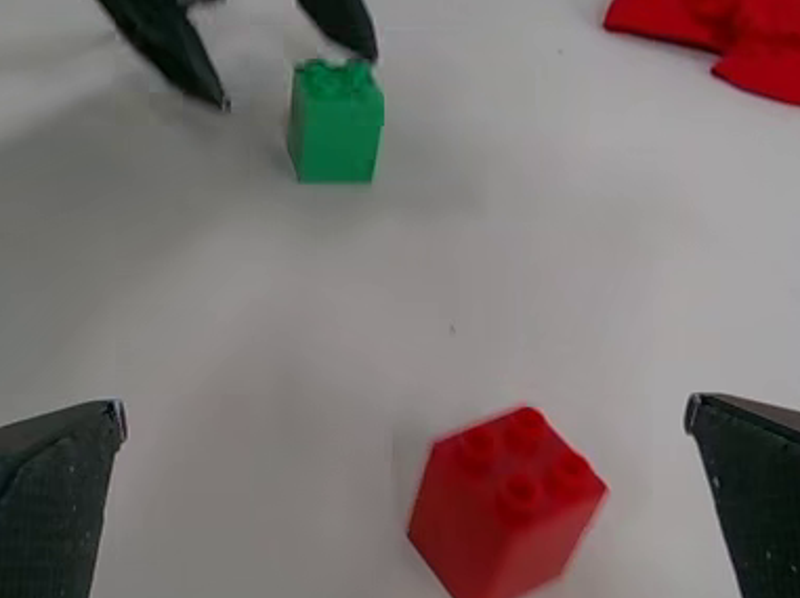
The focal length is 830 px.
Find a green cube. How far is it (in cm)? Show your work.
Location: (334, 129)
Opposite edges: (335, 68), (335, 181)
Apparent size = 181 - 68 = 113 px
True size ≈ 4.4 cm
Distance = focal length · true size / apparent size = 830 · 4.4 / 113 = 32.3 cm
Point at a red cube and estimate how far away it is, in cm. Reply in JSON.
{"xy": [507, 498], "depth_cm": 18.5}
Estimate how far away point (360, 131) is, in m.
0.33
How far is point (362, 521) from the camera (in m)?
0.23
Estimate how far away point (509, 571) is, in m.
0.19
